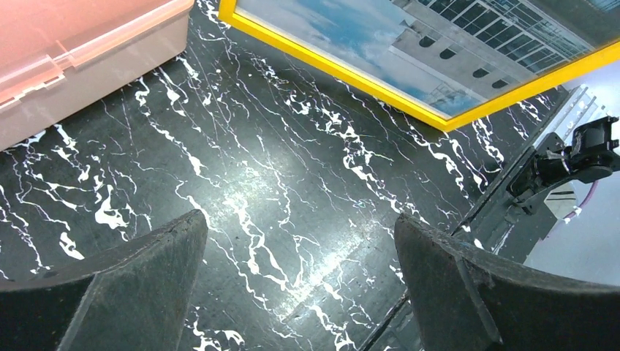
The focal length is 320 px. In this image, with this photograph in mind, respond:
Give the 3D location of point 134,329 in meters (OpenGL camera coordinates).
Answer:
(-0.047, -0.042, -0.087)

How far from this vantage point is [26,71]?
29.6 centimetres

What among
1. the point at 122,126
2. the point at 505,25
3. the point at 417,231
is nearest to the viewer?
the point at 417,231

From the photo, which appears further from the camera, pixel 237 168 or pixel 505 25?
pixel 237 168

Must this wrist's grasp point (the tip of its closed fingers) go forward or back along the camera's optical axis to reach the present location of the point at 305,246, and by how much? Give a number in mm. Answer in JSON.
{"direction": "forward", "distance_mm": 305}

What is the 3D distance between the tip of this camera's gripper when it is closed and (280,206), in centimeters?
31.2

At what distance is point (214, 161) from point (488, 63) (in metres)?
0.40

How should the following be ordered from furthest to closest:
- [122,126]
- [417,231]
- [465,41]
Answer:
[122,126] > [465,41] > [417,231]

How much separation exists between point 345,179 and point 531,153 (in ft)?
1.37

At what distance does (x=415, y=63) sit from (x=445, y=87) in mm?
69

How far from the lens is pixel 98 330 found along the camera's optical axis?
7.1 cm

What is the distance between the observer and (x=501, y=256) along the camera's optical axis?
0.55m

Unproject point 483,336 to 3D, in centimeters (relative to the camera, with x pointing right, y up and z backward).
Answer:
(4.3, -3.8, -7.5)

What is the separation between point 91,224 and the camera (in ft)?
1.27

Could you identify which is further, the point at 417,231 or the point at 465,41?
the point at 465,41

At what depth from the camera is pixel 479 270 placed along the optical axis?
0.08 metres

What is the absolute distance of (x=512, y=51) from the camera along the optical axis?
1.273 ft

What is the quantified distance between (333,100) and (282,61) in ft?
0.35

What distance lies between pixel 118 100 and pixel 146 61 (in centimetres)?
6.7

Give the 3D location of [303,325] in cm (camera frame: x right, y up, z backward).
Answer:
(-0.1, -19.8, -42.5)

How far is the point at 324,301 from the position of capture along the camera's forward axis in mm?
442

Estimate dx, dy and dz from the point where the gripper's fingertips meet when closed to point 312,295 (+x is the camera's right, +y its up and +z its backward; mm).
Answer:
(14, -144, -290)

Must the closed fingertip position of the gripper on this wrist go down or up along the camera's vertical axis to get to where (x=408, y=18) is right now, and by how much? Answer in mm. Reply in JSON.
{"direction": "up", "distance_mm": 213}

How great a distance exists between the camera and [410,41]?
1.362 ft

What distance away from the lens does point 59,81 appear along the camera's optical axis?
0.33 meters

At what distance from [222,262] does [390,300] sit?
0.25 meters

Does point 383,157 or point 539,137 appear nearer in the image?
point 383,157
